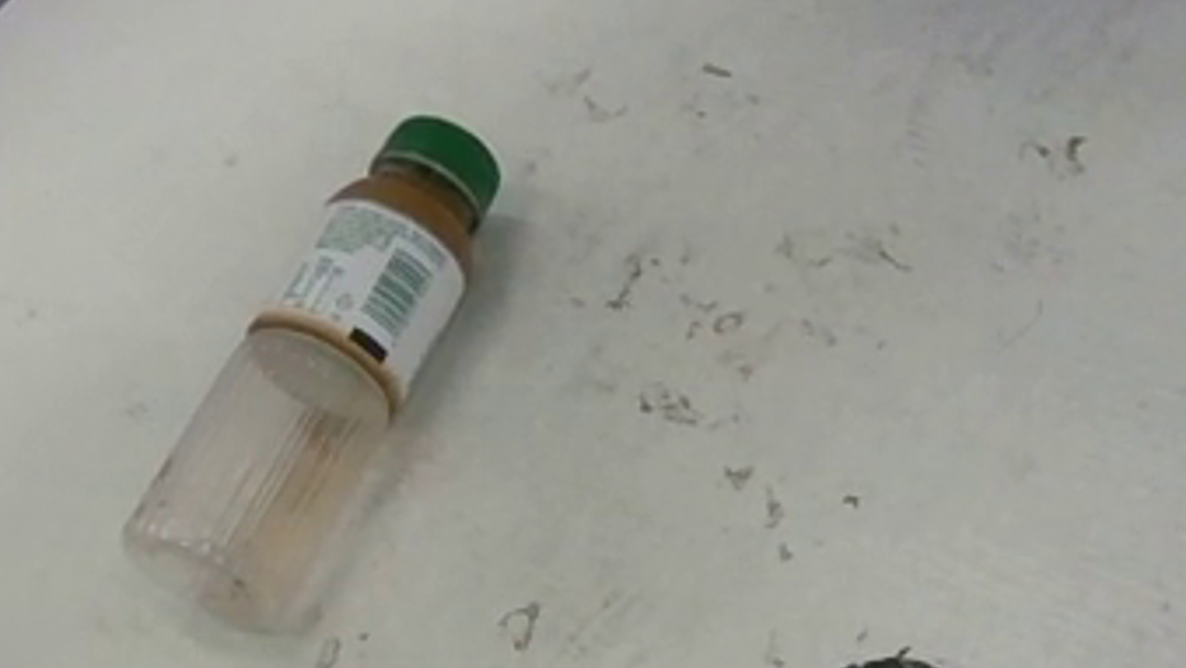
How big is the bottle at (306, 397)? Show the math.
Real span ~ 17.0 cm
Edges: (204, 602), (443, 124)
Span in pixels = sqrt((443 - 204)**2 + (602 - 124)**2) = 534 px
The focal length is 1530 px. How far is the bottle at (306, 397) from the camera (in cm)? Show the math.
Depth = focal length * real span / span in pixels = 1530 * 17.0 / 534 = 48.7 cm
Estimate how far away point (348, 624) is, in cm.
44.8
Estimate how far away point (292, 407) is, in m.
0.474
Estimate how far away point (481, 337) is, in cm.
48.9
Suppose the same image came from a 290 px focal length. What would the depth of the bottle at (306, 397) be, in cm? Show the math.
Depth = focal length * real span / span in pixels = 290 * 17.0 / 534 = 9.2 cm
